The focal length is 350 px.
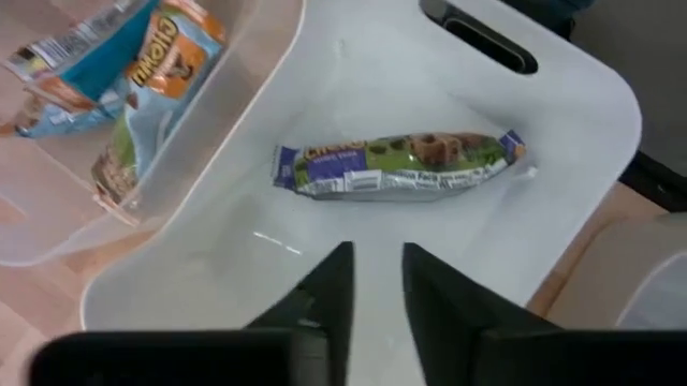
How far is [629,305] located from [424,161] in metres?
0.105

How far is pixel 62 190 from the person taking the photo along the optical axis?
22.3 centimetres

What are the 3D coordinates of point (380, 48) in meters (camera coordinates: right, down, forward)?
(0.019, -0.083, 0.194)

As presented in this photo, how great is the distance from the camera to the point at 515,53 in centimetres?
14.5

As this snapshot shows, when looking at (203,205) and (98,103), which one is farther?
(98,103)

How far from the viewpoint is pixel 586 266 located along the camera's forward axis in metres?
0.186

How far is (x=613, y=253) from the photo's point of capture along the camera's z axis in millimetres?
170

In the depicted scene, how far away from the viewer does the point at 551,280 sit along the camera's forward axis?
198 millimetres

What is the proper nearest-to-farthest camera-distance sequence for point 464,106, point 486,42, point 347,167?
point 486,42
point 347,167
point 464,106

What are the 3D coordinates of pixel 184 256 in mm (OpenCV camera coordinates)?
(-99, 37, 211)

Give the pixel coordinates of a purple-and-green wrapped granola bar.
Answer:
[399,165]

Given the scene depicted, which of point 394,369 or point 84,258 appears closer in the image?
point 394,369

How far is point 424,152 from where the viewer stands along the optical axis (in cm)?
18.2

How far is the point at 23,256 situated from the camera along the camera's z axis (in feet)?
0.729

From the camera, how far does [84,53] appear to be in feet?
0.558

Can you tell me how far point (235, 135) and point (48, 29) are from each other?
18.3cm

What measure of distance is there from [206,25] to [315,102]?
67 millimetres

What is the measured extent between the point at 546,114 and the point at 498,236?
0.066m
